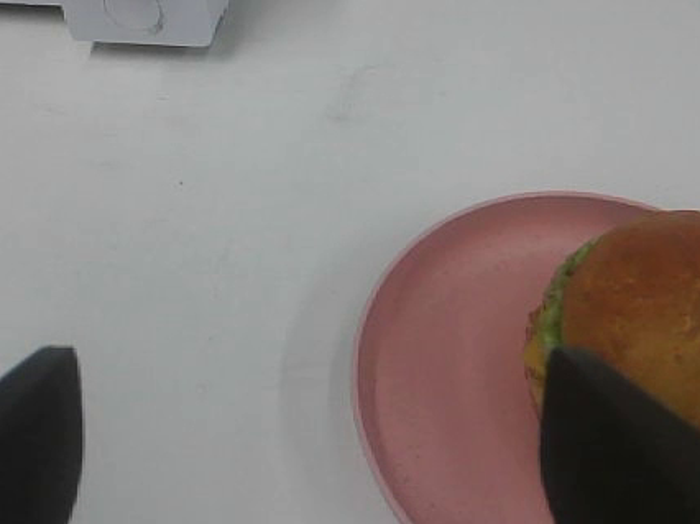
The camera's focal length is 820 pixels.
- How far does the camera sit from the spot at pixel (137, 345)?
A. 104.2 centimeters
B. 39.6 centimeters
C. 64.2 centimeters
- B
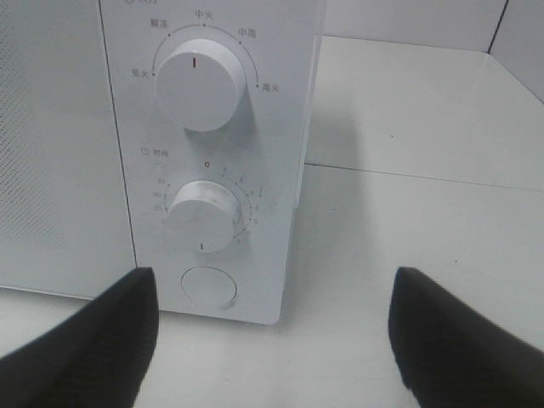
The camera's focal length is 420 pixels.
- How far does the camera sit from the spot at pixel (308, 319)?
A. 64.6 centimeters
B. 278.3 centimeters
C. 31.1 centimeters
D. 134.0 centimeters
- C
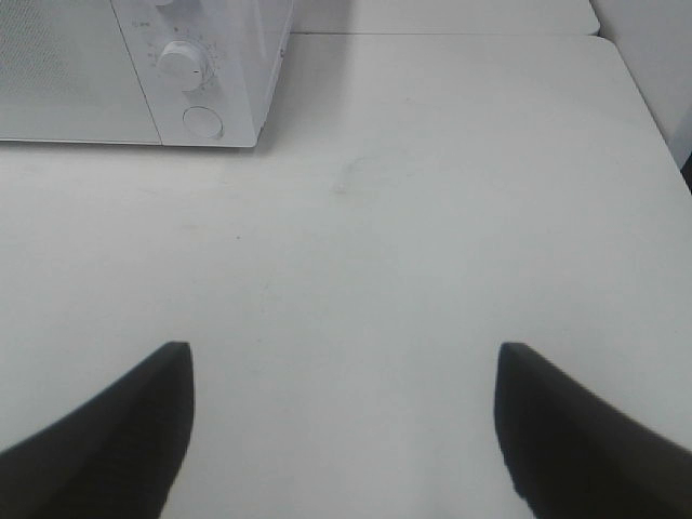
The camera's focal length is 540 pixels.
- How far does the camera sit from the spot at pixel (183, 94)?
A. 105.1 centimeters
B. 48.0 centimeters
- B
